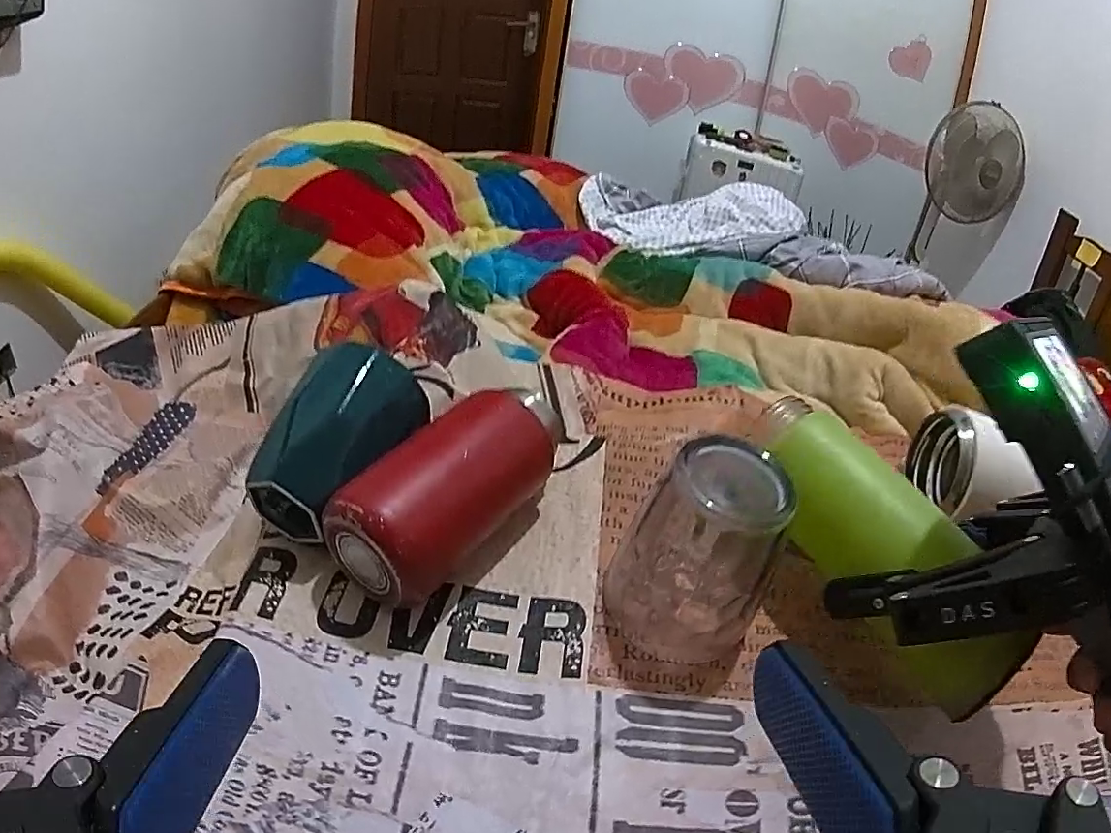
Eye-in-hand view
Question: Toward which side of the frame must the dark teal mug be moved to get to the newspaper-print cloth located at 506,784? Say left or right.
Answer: Right.

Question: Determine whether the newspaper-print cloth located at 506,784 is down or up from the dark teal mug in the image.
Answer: Down.

